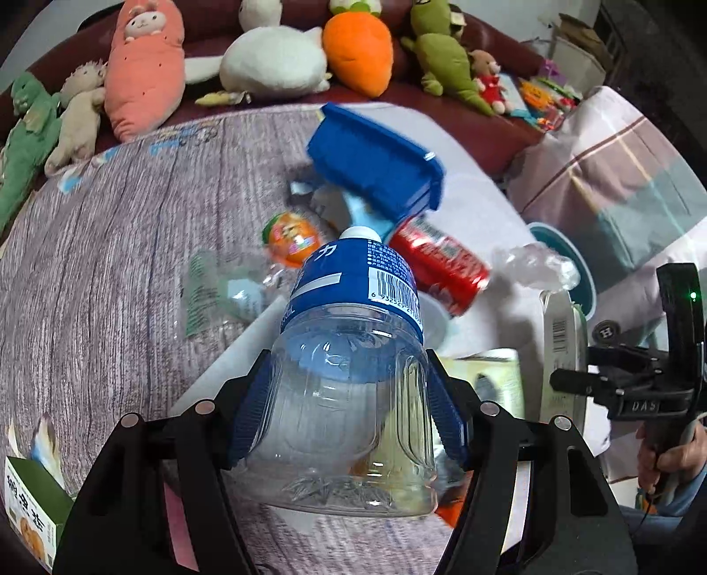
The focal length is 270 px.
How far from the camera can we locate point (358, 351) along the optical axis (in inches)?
3.73

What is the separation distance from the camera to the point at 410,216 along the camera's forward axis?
0.785ft

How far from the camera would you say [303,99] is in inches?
21.31

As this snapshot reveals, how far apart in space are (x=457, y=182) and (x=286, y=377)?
0.386 metres

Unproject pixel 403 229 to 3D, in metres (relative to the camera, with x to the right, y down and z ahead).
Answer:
(0.050, -0.051, 0.230)

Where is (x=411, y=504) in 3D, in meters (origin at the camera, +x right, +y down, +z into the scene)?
(0.020, 0.066, 0.062)

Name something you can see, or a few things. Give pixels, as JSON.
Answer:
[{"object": "small green light", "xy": [693, 295]}, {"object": "clear bottle", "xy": [349, 354]}]

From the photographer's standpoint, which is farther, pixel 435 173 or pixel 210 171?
pixel 210 171

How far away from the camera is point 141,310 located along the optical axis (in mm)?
205

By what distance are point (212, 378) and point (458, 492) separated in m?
0.187

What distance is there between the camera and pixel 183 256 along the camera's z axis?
0.241 metres

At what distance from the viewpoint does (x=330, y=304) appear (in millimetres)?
106

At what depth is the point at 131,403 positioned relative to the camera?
16.0cm

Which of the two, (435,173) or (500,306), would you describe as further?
(500,306)

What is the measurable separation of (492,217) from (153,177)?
49.4 centimetres

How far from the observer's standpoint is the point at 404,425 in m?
0.079

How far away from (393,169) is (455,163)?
0.263 metres

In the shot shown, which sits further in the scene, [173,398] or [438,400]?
[173,398]
